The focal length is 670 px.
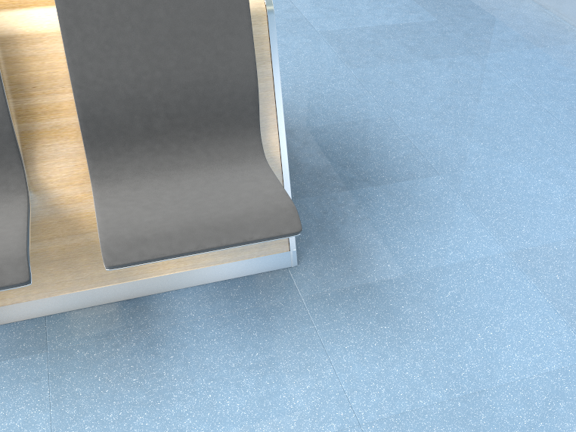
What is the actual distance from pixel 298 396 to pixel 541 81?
228cm

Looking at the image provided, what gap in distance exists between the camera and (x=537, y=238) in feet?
7.57

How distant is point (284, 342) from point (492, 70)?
6.94 ft

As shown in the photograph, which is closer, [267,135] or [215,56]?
[215,56]

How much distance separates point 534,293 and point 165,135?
4.03ft

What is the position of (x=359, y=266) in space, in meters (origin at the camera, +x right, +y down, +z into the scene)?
(0.23, 0.17, 2.18)

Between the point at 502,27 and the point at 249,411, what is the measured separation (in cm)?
297

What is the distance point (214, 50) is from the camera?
72.9 inches

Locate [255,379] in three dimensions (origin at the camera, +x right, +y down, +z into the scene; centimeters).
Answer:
(-9, 44, 181)

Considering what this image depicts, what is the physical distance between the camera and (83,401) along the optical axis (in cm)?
175

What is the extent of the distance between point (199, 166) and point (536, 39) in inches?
101

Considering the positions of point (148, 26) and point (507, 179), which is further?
point (507, 179)

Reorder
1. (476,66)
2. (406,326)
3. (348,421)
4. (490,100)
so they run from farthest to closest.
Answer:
(476,66) → (490,100) → (406,326) → (348,421)

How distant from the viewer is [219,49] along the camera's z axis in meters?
1.86

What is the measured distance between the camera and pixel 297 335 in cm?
194

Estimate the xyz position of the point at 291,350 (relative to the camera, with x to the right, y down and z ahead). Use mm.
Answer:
(10, 381, 1890)

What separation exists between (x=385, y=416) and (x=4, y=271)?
990 mm

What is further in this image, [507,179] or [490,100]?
[490,100]

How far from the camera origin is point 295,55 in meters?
3.47

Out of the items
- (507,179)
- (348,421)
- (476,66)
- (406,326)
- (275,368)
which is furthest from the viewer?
(476,66)

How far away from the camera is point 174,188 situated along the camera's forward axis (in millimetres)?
1839

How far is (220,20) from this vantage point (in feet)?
6.03

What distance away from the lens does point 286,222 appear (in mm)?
1715
